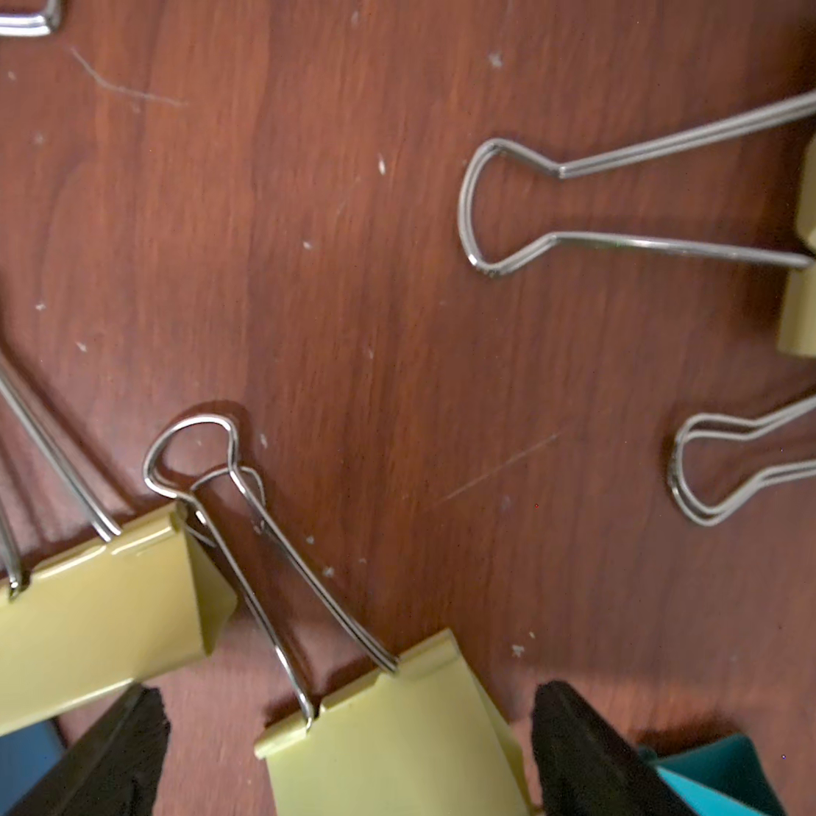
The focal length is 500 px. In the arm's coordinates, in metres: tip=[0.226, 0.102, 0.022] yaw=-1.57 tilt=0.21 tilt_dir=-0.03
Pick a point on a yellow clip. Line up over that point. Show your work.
Yellow clip: pixel (394, 771)
Where the gripper would land: (355, 657)
Offset right in the image ≈ 0.008 m
Offset up in the image ≈ -0.014 m
Image right, in the arm's axes = (cos(yaw), sin(yaw)) = (cos(-1.57), sin(-1.57)) = (0.001, -1.000)
Image up, in the arm's axes = (-sin(yaw), cos(yaw)) = (1.000, 0.001)
Move = offset right × image right + offset up × image up = 0.008 × (0.001, -1.000) + (-0.014) × (1.000, 0.001) = (-0.014, -0.008) m
Target = tip + move = (0.226, 0.102) + (-0.014, -0.008) = (0.212, 0.094) m
Distance to move = √((-0.014)² + (-0.008)²) = 0.016 m
Lined up before moving (within 0.02 m)? 0.016 < 0.02, so yes
